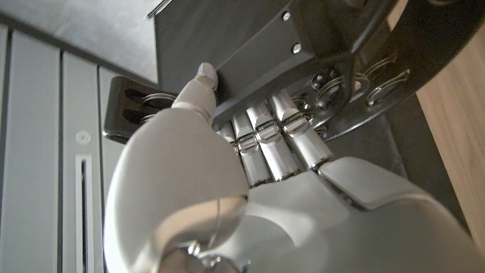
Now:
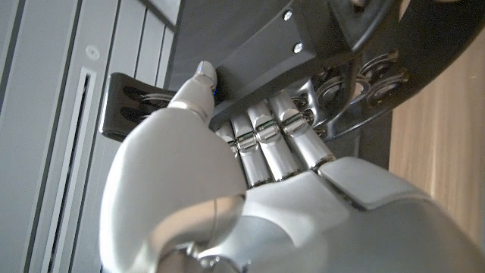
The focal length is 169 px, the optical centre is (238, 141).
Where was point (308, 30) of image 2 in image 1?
moved
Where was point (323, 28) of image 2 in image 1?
moved
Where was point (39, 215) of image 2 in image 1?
out of view
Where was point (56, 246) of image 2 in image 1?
out of view
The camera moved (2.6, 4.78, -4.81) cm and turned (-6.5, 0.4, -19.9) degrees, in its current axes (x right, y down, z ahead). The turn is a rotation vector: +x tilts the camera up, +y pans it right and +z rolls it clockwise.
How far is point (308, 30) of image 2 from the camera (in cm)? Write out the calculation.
Same point in image 1: it moved, so can't triangulate
Estimated depth ≈ 8.5 cm
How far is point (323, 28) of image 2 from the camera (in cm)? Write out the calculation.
Same point in image 1: it moved, so can't triangulate
Estimated depth ≈ 8.5 cm
